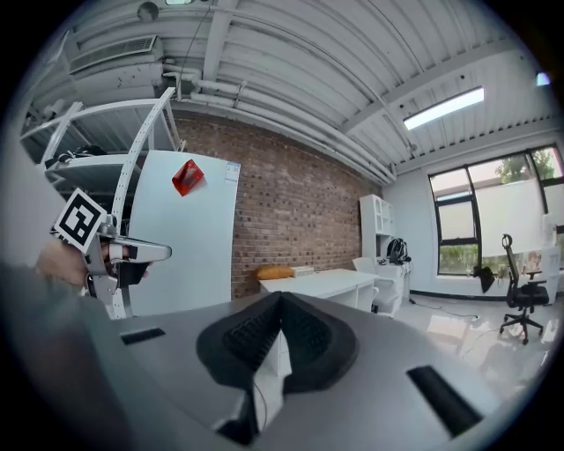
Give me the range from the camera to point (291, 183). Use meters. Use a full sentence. Relative to the camera, point (291, 183) sits at a depth of 1.56m.
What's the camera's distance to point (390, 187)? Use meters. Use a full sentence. Relative to the camera, point (390, 187) sits at a depth of 2.63m.
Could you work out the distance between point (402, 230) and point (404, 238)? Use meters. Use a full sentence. The estimated distance from point (404, 238) to point (402, 230) is 0.19m.
